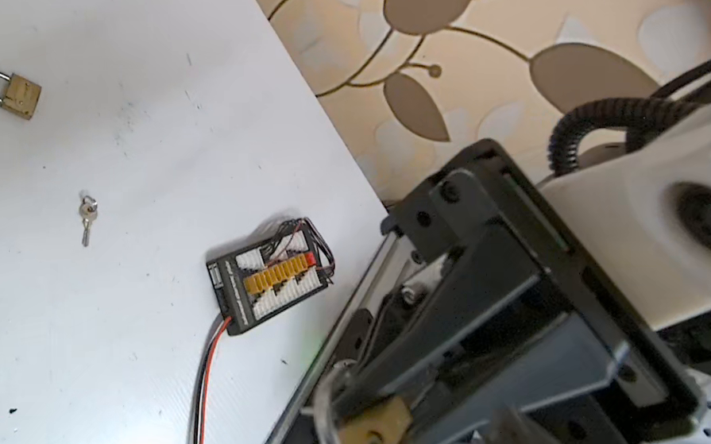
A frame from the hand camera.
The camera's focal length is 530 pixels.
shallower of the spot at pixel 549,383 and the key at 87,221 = the spot at pixel 549,383
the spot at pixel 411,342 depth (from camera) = 17cm
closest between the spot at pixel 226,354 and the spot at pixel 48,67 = the spot at pixel 48,67
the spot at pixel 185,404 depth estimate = 44cm
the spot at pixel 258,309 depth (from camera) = 51cm
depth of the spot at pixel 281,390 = 53cm
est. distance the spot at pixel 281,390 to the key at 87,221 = 24cm
